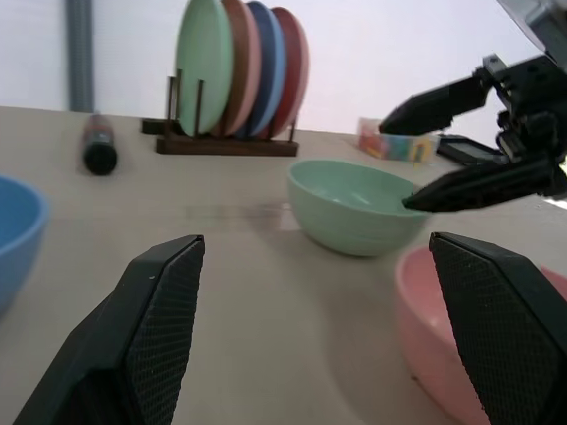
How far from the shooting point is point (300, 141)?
735 millimetres

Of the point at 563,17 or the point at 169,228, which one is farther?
the point at 169,228

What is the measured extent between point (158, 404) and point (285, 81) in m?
0.52

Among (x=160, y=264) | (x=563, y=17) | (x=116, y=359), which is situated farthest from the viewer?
(x=563, y=17)

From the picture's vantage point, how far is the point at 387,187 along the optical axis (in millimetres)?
399

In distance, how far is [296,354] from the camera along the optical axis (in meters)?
0.22

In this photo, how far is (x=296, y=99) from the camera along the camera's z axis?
0.55 metres

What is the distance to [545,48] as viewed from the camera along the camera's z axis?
203 millimetres

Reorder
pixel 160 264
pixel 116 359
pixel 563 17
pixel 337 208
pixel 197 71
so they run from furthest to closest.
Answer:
1. pixel 197 71
2. pixel 337 208
3. pixel 563 17
4. pixel 160 264
5. pixel 116 359

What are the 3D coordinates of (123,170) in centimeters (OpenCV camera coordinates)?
(-18.1, -4.8, 44.6)

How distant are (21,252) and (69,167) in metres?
0.26

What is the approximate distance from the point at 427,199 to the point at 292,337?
0.12m

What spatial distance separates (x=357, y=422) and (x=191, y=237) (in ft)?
0.45

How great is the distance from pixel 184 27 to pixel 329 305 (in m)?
0.49

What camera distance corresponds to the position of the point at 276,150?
1.971ft

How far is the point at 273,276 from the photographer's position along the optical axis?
0.956 feet

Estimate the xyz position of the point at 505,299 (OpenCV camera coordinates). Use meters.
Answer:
(0.040, 0.016, 0.070)

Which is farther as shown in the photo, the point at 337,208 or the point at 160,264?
the point at 337,208

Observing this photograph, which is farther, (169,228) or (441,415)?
(169,228)

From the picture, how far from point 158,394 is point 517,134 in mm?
238

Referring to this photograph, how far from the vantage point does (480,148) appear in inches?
30.70

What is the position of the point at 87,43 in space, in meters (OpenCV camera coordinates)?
(-0.377, -0.326, 0.753)

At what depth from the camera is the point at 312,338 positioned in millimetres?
234
